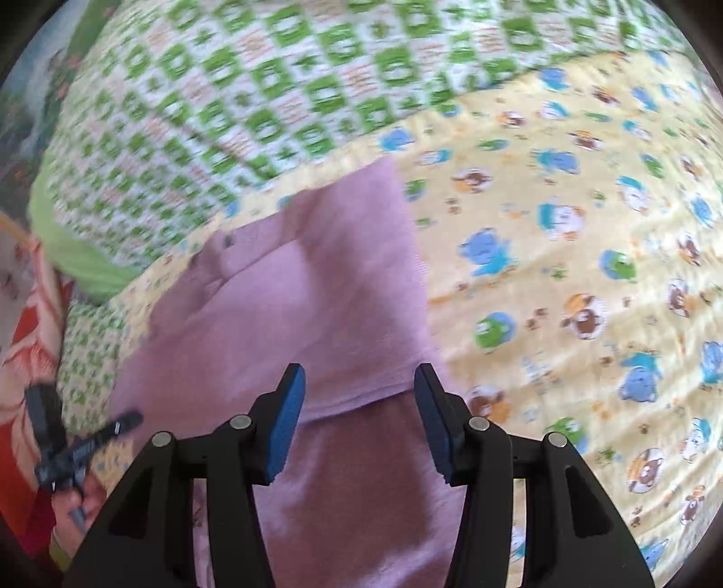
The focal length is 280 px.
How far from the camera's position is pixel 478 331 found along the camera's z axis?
169mm

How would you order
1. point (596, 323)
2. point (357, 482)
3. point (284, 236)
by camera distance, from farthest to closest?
point (284, 236), point (357, 482), point (596, 323)

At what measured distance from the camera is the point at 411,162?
23.5 cm

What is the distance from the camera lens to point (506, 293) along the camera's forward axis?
0.536ft

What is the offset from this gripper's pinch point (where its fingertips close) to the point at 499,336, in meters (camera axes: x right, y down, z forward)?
(0.088, -0.013, 0.031)

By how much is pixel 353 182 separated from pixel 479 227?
118mm

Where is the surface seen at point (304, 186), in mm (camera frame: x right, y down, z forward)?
(-61, -126, 288)

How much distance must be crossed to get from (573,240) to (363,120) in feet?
0.784

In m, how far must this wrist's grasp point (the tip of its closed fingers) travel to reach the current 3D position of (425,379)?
0.041

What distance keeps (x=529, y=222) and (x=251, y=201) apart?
30.4cm

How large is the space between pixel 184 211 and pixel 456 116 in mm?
395

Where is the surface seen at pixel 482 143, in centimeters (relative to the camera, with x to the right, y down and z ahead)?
(10.8, -13.7, 20.0)

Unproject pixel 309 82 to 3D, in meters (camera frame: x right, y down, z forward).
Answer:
(-0.050, -0.218, 0.216)

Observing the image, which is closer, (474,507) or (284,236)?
(474,507)

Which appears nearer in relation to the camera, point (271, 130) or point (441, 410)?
point (441, 410)

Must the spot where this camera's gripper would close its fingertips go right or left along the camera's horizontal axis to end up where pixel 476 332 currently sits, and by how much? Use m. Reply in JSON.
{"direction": "right", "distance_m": 0.076}

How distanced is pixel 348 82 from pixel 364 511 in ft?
1.214

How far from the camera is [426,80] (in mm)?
207

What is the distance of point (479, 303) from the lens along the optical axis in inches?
6.78

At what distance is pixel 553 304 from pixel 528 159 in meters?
0.117

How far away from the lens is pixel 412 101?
23.3 centimetres

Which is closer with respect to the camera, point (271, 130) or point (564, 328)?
point (564, 328)

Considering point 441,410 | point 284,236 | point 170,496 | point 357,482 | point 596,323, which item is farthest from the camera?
point 284,236

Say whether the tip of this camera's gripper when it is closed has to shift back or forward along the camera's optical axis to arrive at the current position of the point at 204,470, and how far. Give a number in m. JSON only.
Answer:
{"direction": "back", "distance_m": 0.071}

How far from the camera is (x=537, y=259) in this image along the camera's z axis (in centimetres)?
15.5

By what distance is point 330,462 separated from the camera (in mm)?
179

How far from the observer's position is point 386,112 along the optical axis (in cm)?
24.8
